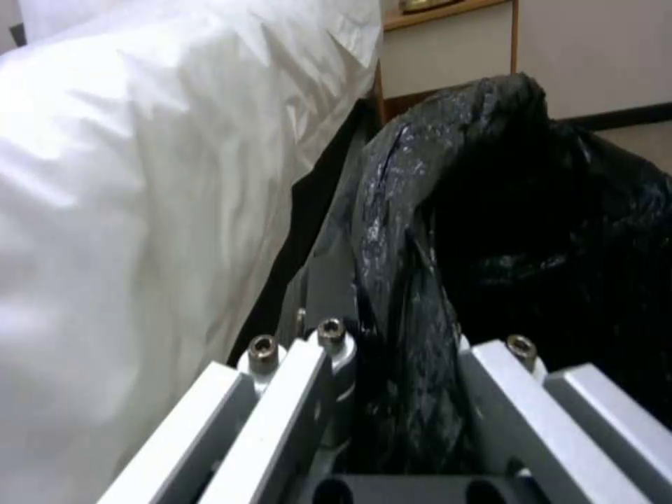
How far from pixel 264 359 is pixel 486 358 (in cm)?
5.6

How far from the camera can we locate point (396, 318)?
10.1cm

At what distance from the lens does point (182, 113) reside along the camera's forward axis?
0.304 meters

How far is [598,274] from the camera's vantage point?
0.190 meters

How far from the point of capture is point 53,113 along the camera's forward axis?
22.5 centimetres

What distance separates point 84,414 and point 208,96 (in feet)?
0.771

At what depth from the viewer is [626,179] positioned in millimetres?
182

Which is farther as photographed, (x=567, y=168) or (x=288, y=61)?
(x=288, y=61)

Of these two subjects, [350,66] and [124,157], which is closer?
[124,157]

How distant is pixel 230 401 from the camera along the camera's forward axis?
8.0 cm

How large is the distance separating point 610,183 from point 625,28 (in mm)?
1348

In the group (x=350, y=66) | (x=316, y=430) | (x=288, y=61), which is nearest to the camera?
(x=316, y=430)

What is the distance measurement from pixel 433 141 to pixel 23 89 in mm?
272

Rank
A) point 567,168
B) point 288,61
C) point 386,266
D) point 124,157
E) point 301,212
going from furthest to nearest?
point 301,212 → point 288,61 → point 124,157 → point 567,168 → point 386,266

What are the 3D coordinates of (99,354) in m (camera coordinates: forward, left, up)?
(0.209, 0.145, -0.047)

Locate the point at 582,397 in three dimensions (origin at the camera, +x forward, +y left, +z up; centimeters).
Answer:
(7.5, -5.5, -2.4)

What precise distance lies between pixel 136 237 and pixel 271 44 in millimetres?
319

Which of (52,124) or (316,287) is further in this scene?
(52,124)

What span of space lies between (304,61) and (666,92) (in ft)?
4.389

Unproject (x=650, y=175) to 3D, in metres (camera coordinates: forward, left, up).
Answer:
(0.180, -0.168, 0.031)

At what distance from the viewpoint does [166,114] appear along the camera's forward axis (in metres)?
0.288

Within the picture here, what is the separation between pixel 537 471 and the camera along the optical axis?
0.065 m

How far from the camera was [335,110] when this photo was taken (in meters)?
0.735
